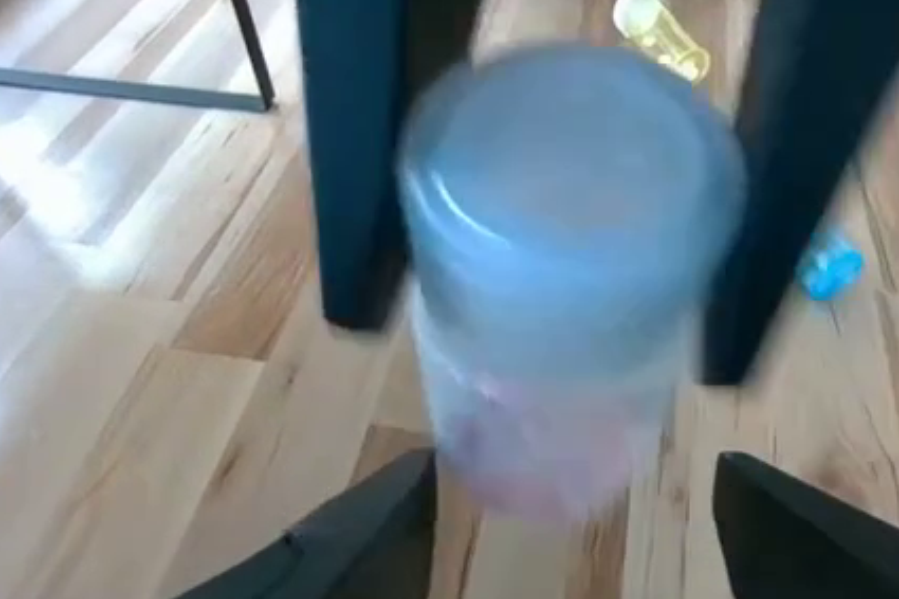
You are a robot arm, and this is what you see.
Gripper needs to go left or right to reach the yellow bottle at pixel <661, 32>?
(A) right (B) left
A
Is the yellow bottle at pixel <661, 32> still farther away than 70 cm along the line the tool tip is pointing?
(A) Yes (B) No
B
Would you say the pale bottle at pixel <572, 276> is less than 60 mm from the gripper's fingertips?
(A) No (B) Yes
B
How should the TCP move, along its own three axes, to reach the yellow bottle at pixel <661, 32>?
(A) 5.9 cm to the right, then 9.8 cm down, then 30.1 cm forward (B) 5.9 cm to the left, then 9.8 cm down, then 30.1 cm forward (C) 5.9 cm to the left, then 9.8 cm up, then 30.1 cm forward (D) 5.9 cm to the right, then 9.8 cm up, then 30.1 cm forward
D
